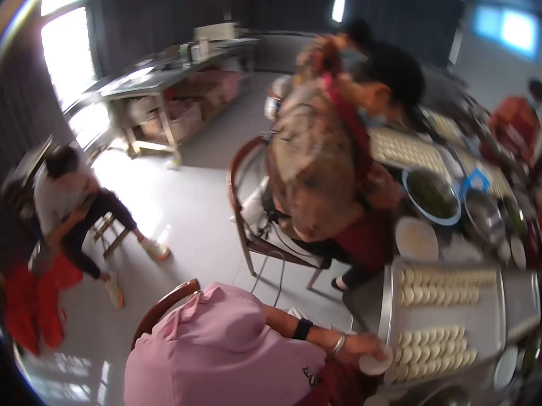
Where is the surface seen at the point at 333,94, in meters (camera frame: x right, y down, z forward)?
(0.142, -0.248, 0.415)

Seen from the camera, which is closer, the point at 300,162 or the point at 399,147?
the point at 300,162

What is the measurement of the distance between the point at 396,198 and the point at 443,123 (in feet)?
4.139

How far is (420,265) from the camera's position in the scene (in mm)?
515

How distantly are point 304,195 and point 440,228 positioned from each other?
591 mm

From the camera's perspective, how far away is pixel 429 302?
1.447ft

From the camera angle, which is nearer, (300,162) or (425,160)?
(300,162)

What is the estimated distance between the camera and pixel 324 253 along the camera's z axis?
729 mm

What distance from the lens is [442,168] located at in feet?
2.671

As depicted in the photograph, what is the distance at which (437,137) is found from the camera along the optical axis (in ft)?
3.222

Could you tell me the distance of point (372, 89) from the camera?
376 mm

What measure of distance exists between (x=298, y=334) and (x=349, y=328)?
0.733m

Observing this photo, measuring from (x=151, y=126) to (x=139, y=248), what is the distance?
3.574ft

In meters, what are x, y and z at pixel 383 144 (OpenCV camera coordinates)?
(0.556, -0.289, 0.896)

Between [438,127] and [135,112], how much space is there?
2.593m

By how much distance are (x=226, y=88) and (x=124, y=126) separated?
1.269 metres

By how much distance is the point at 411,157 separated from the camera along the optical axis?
33.86 inches

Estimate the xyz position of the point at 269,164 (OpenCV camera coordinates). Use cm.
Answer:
(-0.6, -11.1, 59.1)

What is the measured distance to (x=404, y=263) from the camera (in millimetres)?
522

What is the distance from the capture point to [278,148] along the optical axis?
1.688ft
